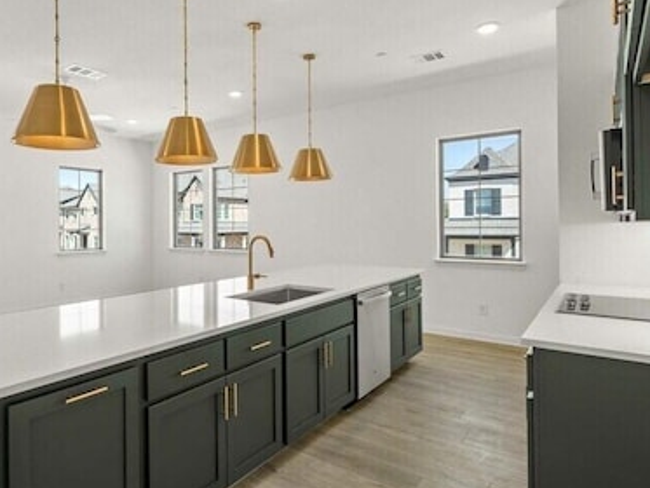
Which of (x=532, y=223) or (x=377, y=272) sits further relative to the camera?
(x=532, y=223)

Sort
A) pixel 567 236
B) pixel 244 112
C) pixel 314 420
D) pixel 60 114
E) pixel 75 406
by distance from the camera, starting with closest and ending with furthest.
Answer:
pixel 75 406, pixel 60 114, pixel 314 420, pixel 567 236, pixel 244 112

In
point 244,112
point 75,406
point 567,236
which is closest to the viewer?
point 75,406

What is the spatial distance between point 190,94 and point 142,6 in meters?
2.47

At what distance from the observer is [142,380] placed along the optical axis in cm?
181

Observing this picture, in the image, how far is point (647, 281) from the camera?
11.9 ft

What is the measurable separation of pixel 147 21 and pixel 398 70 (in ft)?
8.84

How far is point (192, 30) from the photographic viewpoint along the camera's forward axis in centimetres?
369

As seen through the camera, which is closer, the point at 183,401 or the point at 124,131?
the point at 183,401

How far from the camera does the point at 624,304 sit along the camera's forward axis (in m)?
2.96

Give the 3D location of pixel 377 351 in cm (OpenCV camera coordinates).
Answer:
(35, 80, 382)

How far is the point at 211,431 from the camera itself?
2193 millimetres

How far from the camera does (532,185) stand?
5437 mm

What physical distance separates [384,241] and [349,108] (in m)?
1.79

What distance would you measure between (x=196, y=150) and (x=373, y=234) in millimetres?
3910

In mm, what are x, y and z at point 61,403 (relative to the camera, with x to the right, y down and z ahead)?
(-877, 533, 1493)

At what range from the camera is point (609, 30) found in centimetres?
378

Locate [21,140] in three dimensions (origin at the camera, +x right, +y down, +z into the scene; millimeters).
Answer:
(-1340, -458, 1910)

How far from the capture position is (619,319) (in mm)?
2505

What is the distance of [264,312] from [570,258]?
245 cm

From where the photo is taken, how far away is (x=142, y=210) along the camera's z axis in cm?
829

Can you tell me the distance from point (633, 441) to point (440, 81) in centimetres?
447
